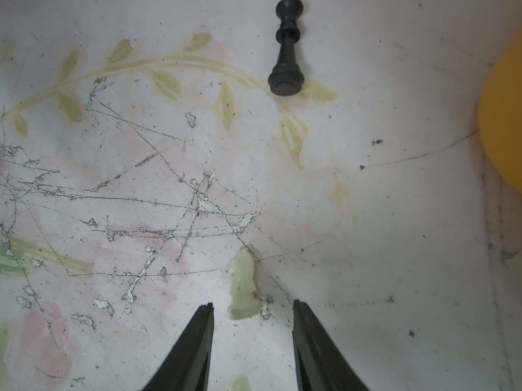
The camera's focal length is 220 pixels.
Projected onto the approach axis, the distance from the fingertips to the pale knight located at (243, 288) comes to 19 mm.
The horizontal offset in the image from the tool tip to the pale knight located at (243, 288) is 4 mm to the left.
